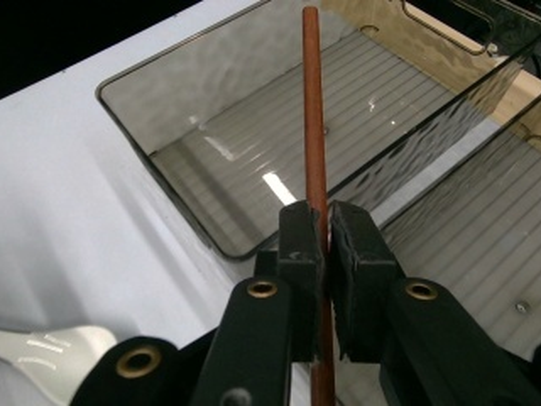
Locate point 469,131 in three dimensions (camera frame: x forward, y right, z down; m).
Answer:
(0.282, 0.156, -0.057)

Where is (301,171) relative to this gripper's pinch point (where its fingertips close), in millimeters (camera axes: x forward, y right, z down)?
(168, 11, -30)

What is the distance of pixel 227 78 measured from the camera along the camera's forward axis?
0.975 ft

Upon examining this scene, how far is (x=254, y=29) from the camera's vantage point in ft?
0.920

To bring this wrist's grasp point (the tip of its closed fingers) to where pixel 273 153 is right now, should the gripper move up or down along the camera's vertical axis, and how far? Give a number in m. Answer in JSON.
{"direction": "up", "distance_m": 0.046}

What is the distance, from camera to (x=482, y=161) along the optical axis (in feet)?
0.727

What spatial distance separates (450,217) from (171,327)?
200 millimetres

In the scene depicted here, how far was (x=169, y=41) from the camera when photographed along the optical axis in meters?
0.370

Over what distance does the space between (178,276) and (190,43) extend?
0.159m

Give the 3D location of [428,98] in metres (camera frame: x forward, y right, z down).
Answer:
(0.305, 0.134, -0.088)

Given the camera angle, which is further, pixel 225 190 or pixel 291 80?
pixel 291 80

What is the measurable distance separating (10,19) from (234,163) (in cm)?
26.9

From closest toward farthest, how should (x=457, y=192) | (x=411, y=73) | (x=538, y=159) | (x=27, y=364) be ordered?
(x=27, y=364) < (x=457, y=192) < (x=538, y=159) < (x=411, y=73)

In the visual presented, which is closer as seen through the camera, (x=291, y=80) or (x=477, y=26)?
(x=477, y=26)

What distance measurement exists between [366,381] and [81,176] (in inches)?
10.02

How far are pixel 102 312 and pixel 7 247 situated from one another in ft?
0.309

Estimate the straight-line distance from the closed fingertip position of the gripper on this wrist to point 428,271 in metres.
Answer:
0.156

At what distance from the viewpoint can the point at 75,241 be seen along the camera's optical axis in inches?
10.58

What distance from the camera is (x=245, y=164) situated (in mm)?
288

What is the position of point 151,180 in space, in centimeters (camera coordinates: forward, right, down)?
(28.9, -9.2, -1.8)

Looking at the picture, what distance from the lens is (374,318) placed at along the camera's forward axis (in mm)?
71

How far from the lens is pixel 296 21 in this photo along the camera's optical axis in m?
0.301

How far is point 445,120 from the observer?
0.222 meters

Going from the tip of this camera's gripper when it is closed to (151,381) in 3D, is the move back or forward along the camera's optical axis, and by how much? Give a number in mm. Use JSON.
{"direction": "back", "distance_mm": 60}

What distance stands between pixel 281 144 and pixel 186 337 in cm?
15.7

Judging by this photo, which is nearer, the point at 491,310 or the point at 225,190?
the point at 491,310

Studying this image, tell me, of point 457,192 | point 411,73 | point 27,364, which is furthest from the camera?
point 411,73
